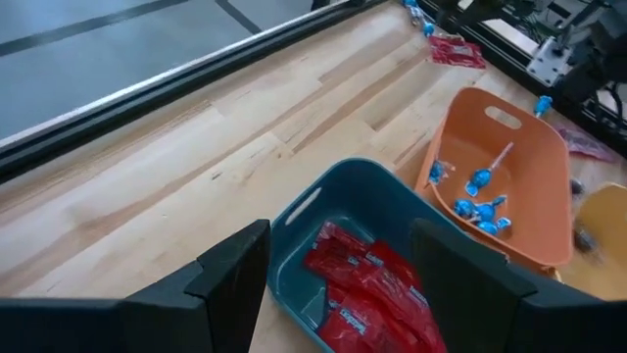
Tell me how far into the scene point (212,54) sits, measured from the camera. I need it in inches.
The depth is 15.7 in.
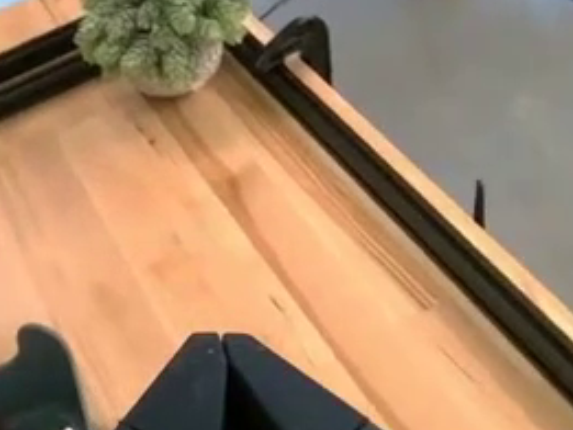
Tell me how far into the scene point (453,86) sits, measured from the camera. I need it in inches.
The depth is 76.0 in.
